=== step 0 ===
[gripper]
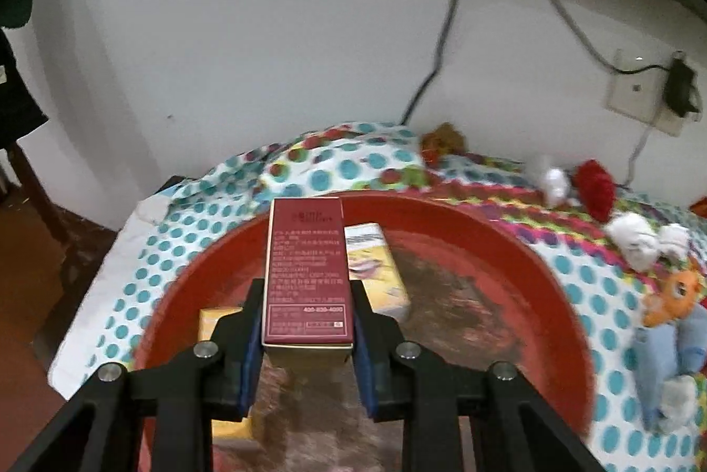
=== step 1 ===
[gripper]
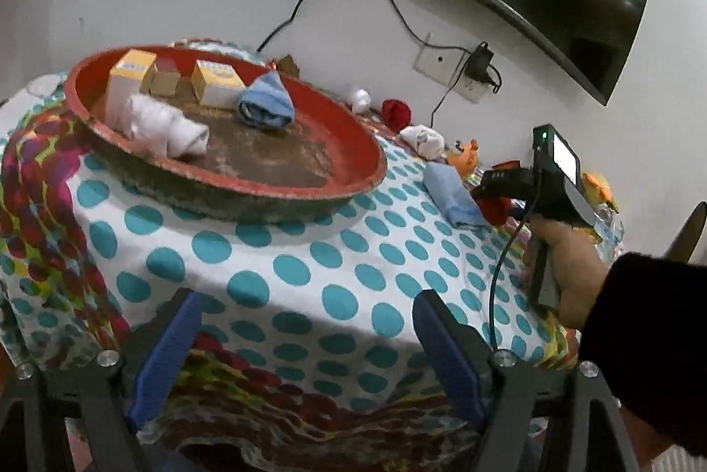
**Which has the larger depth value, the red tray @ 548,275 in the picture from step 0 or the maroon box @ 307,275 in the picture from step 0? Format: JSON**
{"value": "red tray"}

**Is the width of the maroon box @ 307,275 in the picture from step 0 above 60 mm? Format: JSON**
{"value": false}

